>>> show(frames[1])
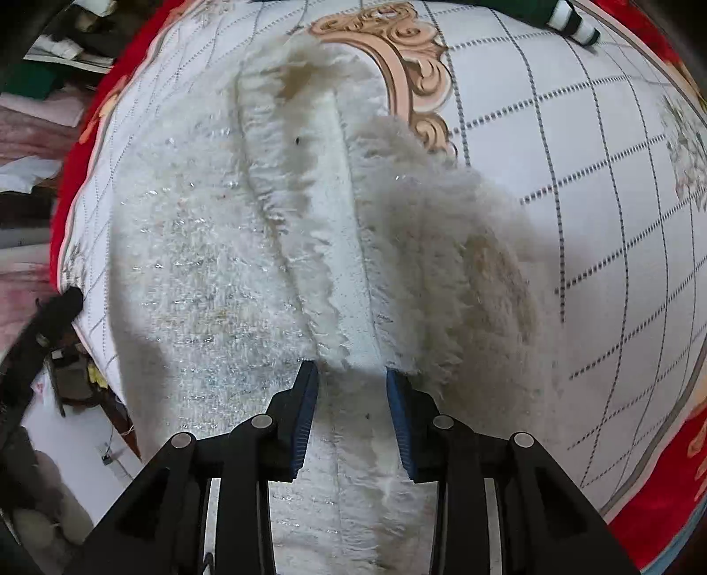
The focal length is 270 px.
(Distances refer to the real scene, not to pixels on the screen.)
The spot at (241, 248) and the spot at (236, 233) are 0.7 centimeters apart.
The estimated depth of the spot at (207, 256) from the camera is 10.6 centimeters.
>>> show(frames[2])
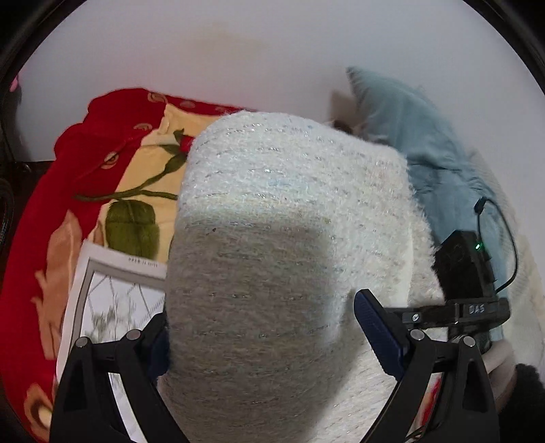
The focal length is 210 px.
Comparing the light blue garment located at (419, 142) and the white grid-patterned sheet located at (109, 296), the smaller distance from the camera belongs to the white grid-patterned sheet.
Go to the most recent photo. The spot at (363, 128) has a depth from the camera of 52.6 centimeters.
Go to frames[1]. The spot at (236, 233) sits 10.7 centimeters from the camera.
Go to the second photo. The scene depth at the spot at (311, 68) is 55.8 centimeters.
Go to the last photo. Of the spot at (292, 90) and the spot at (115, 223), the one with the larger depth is the spot at (292, 90).
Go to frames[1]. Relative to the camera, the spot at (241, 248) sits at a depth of 10.6 centimeters.
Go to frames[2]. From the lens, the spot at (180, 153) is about 48.8 centimeters away.
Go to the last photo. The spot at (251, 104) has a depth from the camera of 67.2 centimeters.
